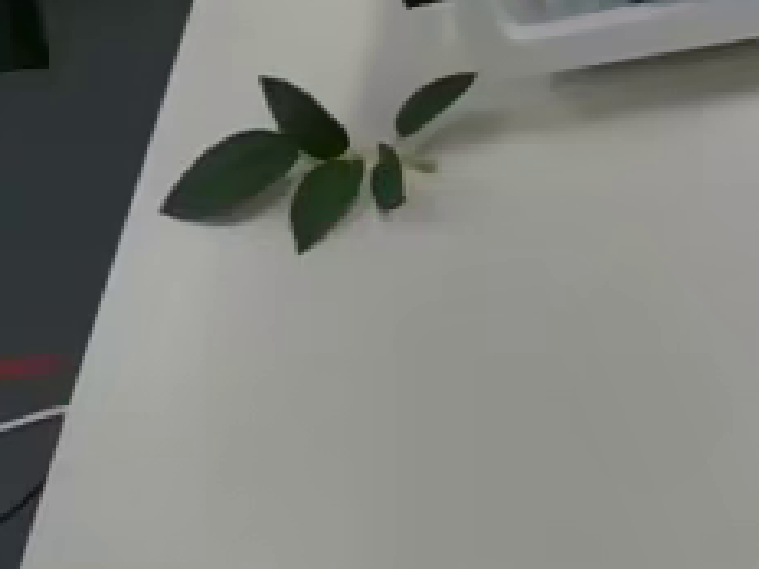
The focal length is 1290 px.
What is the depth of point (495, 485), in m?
0.457
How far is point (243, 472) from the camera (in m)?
0.503
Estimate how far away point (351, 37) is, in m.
0.694
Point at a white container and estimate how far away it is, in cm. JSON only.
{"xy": [505, 8], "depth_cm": 57.1}
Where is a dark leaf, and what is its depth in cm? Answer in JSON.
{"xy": [243, 168], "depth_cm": 62.4}
